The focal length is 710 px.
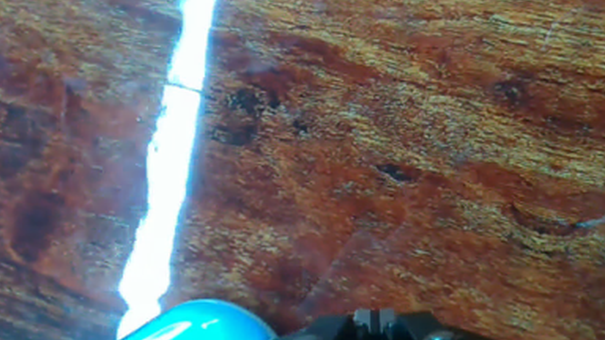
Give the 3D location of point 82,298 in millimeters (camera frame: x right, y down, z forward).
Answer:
(-132, 77, 458)

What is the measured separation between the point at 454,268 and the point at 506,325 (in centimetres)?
3.9

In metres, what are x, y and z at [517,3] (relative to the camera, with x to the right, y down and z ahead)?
(0.098, -0.076, 0.314)

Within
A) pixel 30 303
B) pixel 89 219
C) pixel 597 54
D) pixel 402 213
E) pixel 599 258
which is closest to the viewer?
pixel 597 54

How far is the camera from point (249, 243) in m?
0.403

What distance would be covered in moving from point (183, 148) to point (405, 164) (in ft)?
0.415

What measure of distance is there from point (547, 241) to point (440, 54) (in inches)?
4.13

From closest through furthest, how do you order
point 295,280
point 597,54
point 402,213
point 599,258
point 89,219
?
point 597,54 → point 599,258 → point 402,213 → point 295,280 → point 89,219

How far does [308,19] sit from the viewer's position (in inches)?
13.99

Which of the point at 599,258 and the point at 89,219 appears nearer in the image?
the point at 599,258

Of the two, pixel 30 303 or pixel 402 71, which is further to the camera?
pixel 30 303

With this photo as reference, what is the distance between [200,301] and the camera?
0.414 meters

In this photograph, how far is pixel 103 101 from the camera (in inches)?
16.34

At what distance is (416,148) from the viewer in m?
0.351

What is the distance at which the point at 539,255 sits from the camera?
1.119 feet

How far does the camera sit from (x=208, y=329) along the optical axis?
404 mm

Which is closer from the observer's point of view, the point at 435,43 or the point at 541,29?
the point at 541,29

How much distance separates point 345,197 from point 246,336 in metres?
0.094

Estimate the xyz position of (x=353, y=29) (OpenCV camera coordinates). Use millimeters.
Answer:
(25, -70, 347)

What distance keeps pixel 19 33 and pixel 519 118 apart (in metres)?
0.284

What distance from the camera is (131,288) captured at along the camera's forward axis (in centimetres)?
44.2

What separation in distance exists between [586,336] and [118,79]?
0.924ft

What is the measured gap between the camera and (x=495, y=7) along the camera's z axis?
0.319 metres
